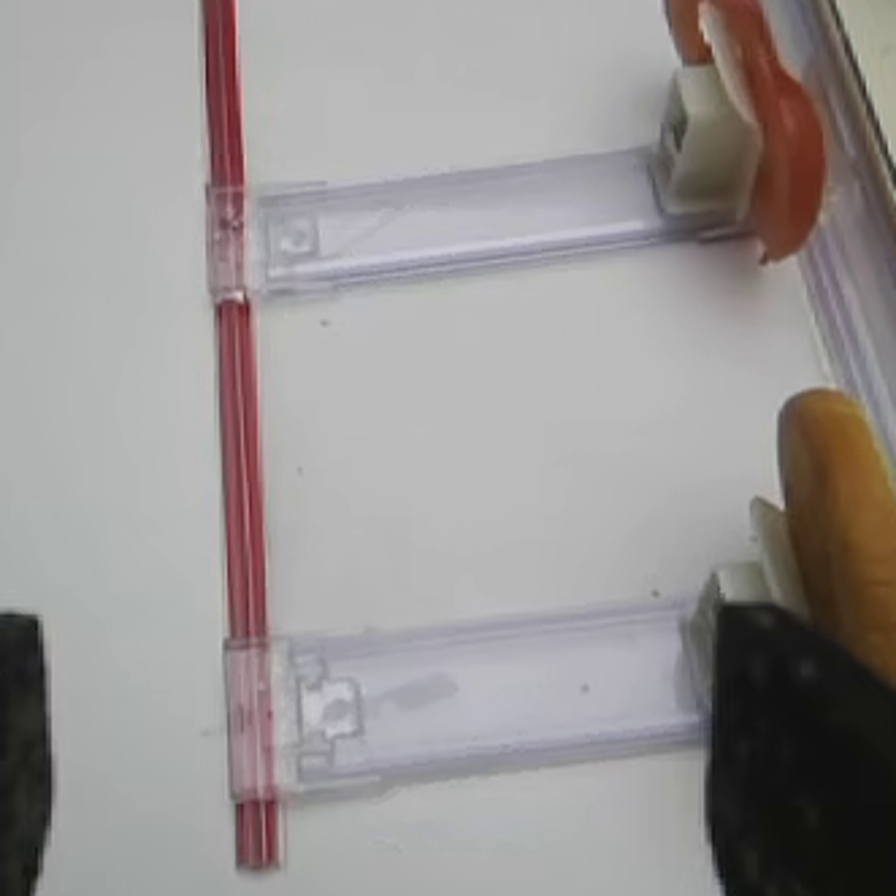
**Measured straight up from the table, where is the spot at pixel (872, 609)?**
About 3.5 inches.

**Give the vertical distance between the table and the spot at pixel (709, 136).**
About 1.4 inches.

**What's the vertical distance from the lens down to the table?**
About 12.6 inches.

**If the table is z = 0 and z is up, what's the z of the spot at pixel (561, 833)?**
About 0.0 inches.

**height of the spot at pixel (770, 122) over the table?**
About 2.1 inches.

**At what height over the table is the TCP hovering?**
About 7.9 inches.

